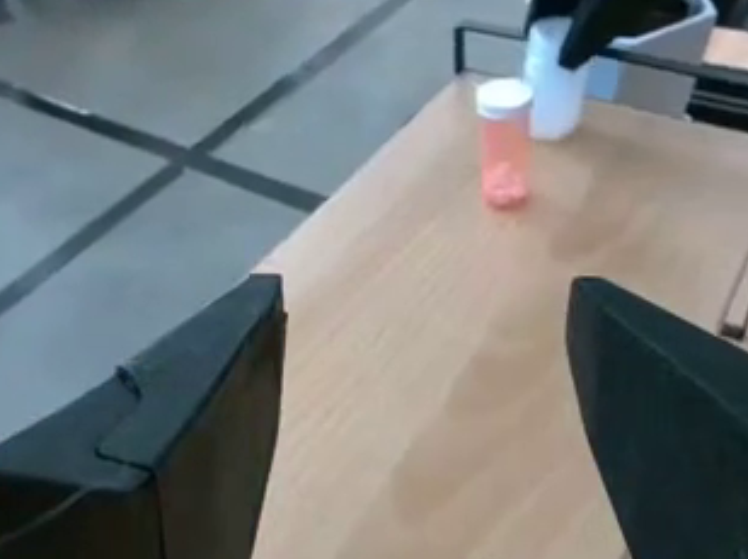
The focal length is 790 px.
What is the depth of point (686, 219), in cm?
37.2
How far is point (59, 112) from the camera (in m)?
2.533
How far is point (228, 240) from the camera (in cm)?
191.8
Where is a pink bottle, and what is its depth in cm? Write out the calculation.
Pixel: (502, 98)
Edge pixels: (503, 81), (503, 209)
Span in the image = 209 − 81 = 128 px
Actual span ≈ 6.5 cm
Depth = focal length × actual span / span in the image = 790 × 6.5 / 128 = 40.1 cm
